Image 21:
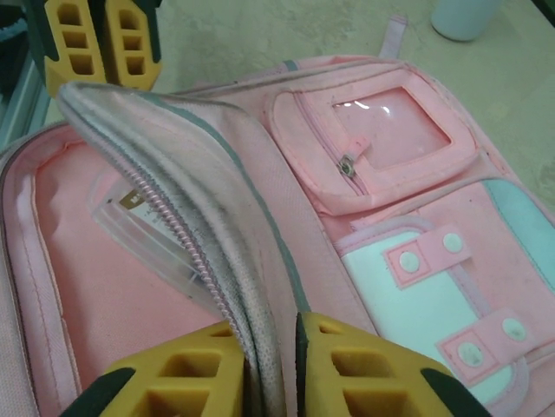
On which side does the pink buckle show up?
right
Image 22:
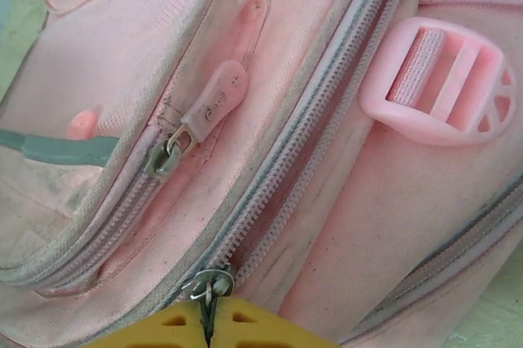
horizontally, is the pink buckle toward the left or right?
right
